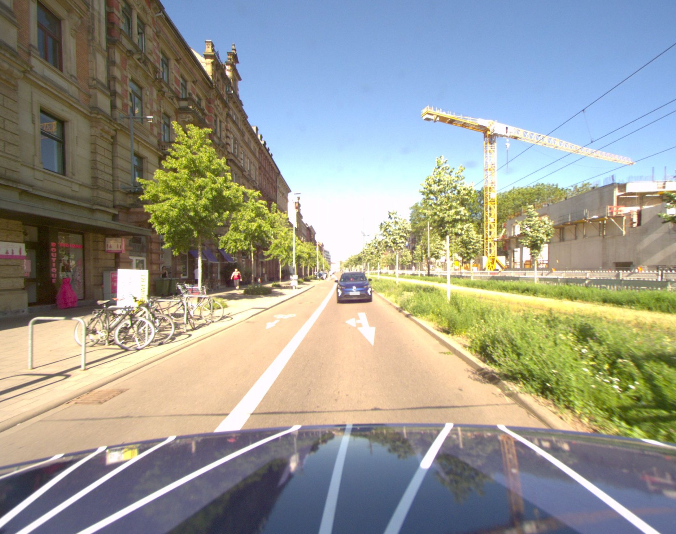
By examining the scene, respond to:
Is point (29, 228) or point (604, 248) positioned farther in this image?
point (604, 248)

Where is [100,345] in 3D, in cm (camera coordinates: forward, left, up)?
(618, 484, -162)

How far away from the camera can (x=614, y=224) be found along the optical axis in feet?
103

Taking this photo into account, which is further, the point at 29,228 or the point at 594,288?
the point at 594,288

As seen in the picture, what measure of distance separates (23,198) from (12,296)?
11.1 feet

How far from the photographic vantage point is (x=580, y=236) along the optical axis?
36480 millimetres

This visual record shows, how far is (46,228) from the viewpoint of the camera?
1073cm

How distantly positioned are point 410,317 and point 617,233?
117 feet

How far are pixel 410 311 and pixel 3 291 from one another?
12.7m

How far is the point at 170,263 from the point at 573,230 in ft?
150

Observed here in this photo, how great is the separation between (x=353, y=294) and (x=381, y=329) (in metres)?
5.85

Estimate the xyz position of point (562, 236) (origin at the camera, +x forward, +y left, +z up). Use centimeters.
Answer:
(3945, -3093, 412)

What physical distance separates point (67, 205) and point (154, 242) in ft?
17.2

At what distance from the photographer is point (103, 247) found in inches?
537

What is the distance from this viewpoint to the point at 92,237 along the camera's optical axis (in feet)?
43.7

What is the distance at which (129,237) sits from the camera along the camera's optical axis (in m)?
13.6

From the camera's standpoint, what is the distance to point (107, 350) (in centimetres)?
562

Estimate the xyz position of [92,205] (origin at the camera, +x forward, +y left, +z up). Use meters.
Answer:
(13.35, 10.62, 2.64)

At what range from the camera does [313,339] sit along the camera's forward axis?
7614mm

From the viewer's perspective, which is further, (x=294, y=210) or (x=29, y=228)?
(x=294, y=210)

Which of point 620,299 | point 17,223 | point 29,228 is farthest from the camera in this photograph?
point 620,299

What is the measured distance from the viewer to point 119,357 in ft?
19.5

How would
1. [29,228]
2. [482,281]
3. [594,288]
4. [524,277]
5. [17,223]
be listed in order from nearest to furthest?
[17,223] < [29,228] < [594,288] < [524,277] < [482,281]
